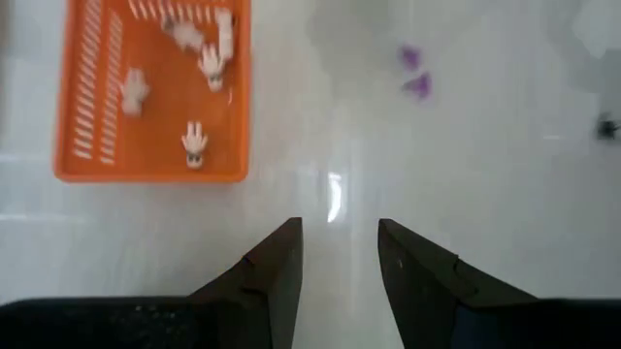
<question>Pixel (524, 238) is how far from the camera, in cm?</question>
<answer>The camera depth at pixel (524, 238) is 29.1 cm.</answer>
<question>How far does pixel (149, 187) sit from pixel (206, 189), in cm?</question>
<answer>Between pixel (206, 189) and pixel (149, 187), the distance is 4.3 cm.</answer>
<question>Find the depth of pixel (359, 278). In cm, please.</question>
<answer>The z-distance from the camera to pixel (359, 278) is 26.3 cm.</answer>
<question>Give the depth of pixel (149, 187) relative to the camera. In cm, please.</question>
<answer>The estimated depth of pixel (149, 187) from the camera is 24.5 cm.</answer>
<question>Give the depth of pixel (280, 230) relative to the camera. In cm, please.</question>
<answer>The distance from the camera to pixel (280, 230) is 9.4 cm.</answer>
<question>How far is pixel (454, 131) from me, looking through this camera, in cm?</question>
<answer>The estimated depth of pixel (454, 131) from the camera is 29.2 cm.</answer>
